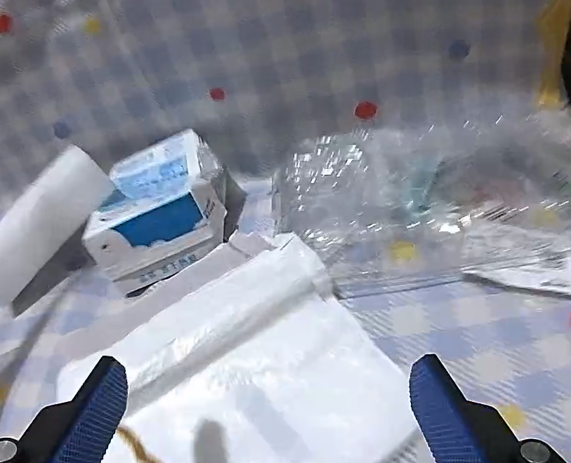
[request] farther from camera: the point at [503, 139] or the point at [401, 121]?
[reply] the point at [401, 121]
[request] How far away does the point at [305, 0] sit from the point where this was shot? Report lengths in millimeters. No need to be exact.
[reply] 226 mm
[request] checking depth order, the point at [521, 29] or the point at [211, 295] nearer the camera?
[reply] the point at [211, 295]
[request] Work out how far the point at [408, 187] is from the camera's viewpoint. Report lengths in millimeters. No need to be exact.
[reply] 235 mm
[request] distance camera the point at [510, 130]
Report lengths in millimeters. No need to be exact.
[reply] 256 mm
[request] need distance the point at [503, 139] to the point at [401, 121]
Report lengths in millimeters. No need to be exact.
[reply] 73 mm
